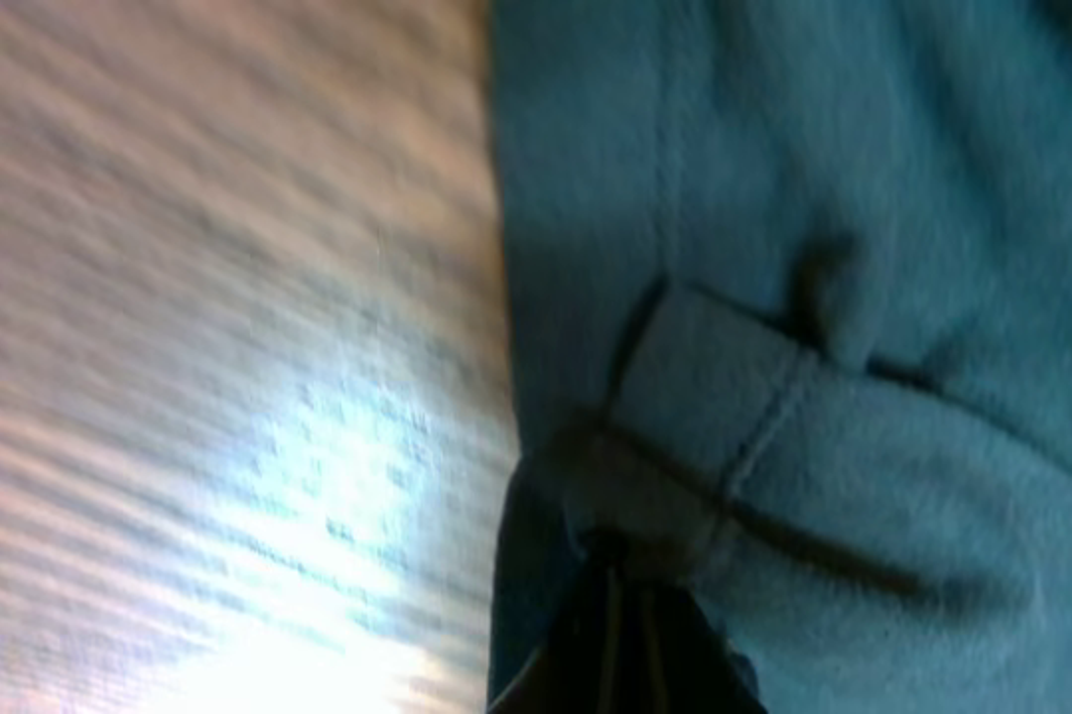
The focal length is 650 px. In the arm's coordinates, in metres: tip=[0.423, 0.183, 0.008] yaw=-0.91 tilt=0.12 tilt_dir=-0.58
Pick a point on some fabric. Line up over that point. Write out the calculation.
Fabric: at (884, 217)
Spot straight below the gripper: (620, 545)
Gap right in the picture ≈ 0.037 m
Gap up in the picture ≈ 0.051 m
Picture right, in the arm's axes = (cos(yaw), sin(yaw)) = (cos(-0.91), sin(-0.91)) = (0.614, -0.790)
Picture up, in the arm's axes = (-sin(yaw), cos(yaw)) = (0.790, 0.614)
Move = gap right · picture right + gap up · picture up = 0.037 · (0.614, -0.790) + 0.051 · (0.790, 0.614) = (0.063, 0.002) m
Goal = tip + move = (0.423, 0.183) + (0.063, 0.002) = (0.486, 0.185) m
Distance to move = √(0.063² + 0.002²) = 0.063 m
Lined up to begin with (within 0.02 m)? 0.063 ≥ 0.02, so no
